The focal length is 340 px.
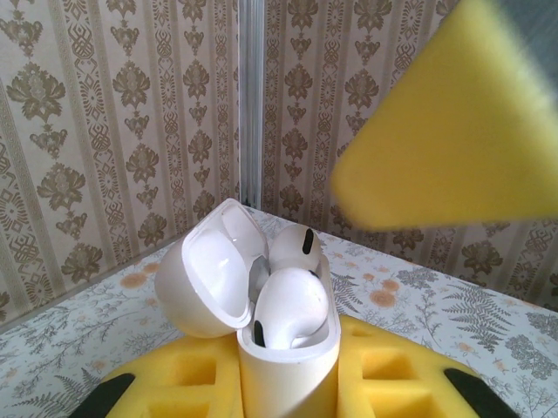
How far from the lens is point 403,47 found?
58.6cm

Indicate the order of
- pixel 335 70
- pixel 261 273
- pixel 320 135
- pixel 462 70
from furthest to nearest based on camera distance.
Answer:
pixel 320 135 > pixel 335 70 > pixel 261 273 > pixel 462 70

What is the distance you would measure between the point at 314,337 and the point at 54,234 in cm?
57.1

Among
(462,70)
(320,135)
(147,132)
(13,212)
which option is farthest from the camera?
(320,135)

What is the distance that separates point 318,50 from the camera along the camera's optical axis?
2.198ft

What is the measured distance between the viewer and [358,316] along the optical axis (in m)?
0.510

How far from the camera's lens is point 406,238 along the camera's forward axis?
70.4 cm

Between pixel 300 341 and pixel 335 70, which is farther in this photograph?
pixel 335 70

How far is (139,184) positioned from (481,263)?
0.653 m

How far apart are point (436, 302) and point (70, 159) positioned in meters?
0.610

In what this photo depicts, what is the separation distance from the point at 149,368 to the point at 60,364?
0.456 m

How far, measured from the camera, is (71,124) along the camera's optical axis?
0.492m

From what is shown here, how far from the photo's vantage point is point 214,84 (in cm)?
70.1

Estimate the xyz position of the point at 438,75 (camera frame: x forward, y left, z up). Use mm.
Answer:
(48, -22, 19)

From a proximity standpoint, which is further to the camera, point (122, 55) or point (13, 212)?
point (122, 55)

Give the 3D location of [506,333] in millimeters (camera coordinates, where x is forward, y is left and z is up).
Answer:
(492, -328, -181)

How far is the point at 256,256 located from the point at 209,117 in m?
0.671

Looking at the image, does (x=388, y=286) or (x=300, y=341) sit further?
(x=388, y=286)

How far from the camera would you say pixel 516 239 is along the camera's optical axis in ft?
1.930

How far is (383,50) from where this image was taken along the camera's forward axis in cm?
60.4

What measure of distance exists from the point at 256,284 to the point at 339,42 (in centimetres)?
66.3

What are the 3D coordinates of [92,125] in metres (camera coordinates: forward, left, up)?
(0.519, 0.291, 0.129)

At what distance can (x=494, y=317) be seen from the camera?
1.702ft
